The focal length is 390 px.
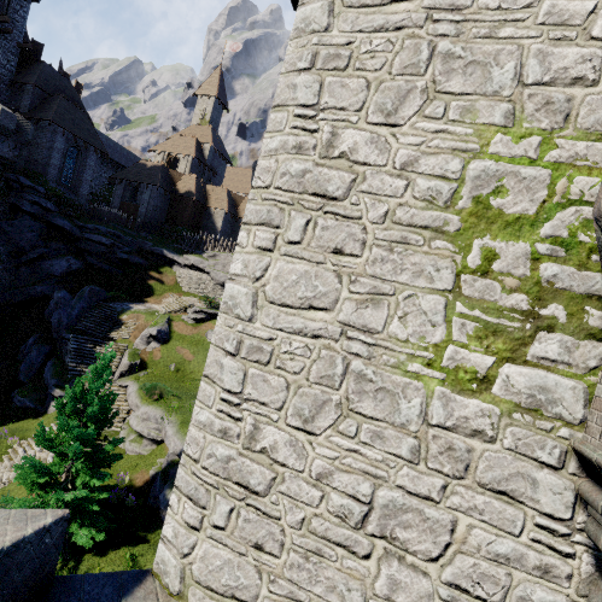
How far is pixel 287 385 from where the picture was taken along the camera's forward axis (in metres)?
4.58

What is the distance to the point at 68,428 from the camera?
12.6 metres

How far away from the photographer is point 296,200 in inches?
186

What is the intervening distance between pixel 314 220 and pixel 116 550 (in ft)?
49.1

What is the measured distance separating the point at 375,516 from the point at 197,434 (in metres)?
2.35

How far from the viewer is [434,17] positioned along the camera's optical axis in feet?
14.7

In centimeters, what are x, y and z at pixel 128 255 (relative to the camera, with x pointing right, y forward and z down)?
(-1712, 3692, -453)

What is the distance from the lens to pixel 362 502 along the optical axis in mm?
4282

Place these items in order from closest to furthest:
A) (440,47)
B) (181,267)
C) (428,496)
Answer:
(428,496)
(440,47)
(181,267)

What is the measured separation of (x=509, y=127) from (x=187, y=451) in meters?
5.31

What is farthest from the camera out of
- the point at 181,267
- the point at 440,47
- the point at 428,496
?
the point at 181,267

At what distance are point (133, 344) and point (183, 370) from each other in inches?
184

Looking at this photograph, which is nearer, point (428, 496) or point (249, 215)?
point (428, 496)

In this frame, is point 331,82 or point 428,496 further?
point 331,82

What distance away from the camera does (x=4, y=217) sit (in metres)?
30.6

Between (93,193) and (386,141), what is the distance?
2345 inches

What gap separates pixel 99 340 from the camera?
28.1 meters

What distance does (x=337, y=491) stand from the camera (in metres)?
4.35

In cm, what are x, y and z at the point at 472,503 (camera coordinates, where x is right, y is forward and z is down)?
(172, 403, 206)

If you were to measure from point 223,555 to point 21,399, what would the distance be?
86.6 ft

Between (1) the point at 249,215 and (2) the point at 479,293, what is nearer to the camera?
(2) the point at 479,293

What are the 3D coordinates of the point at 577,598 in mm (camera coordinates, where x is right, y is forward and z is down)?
(2554, 3772, 2779)

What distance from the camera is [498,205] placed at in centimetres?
418
